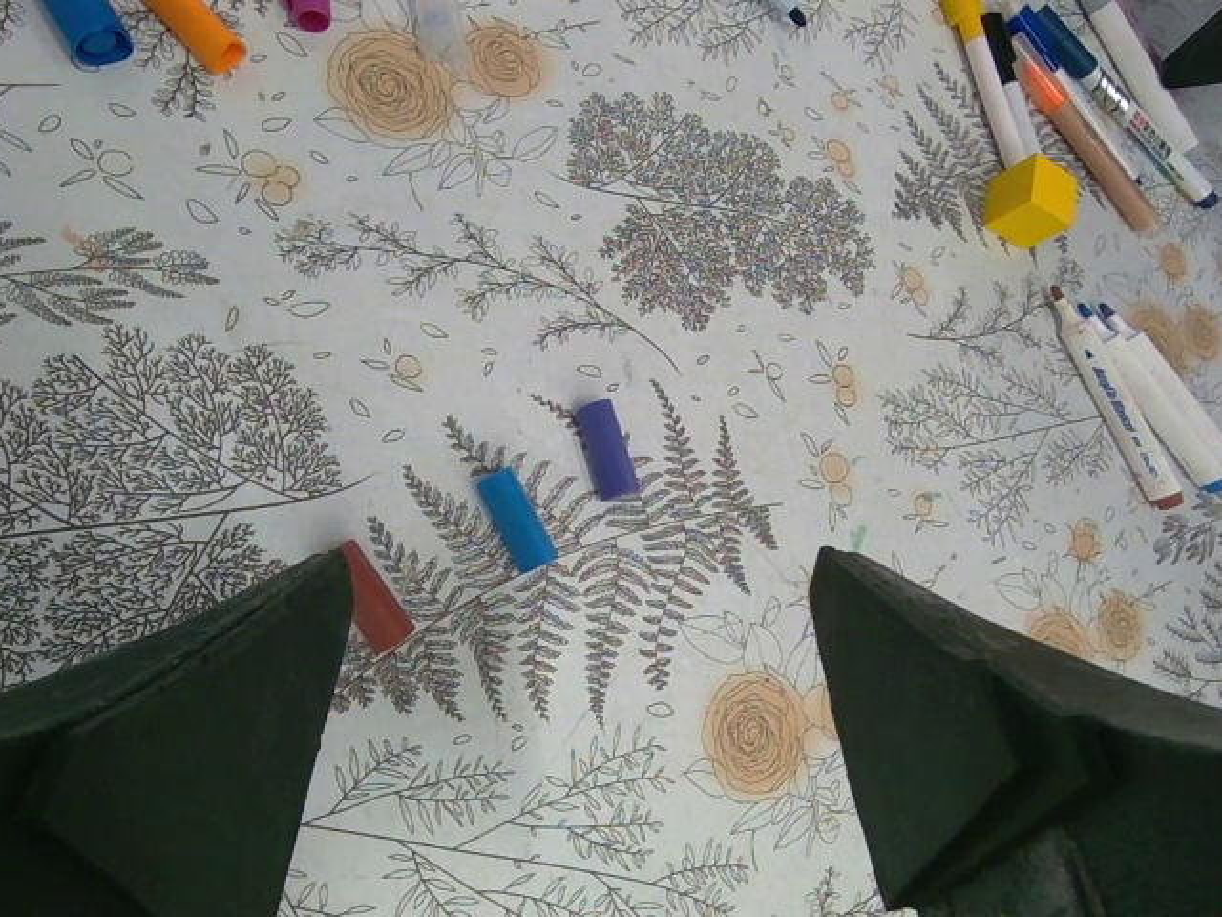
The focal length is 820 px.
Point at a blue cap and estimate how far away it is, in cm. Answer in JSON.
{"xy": [516, 522], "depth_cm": 23.9}
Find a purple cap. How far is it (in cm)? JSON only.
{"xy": [606, 447], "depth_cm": 25.7}
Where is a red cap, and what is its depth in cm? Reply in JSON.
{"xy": [373, 595], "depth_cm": 22.2}
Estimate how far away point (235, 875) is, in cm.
10.1
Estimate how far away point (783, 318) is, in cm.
30.4
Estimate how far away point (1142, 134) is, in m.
0.410
